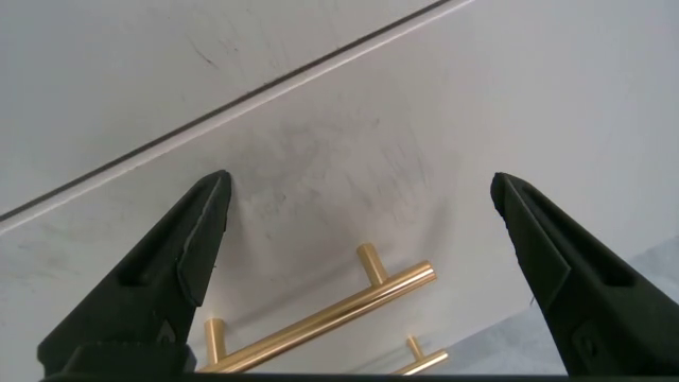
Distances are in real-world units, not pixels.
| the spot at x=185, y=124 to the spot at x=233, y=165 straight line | 26mm |
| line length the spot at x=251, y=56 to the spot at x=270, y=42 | 9mm |
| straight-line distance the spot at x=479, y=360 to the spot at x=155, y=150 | 585mm |
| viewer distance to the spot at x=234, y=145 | 146mm |
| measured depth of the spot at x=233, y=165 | 151mm |
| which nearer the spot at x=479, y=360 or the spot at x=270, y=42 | The spot at x=270, y=42 |
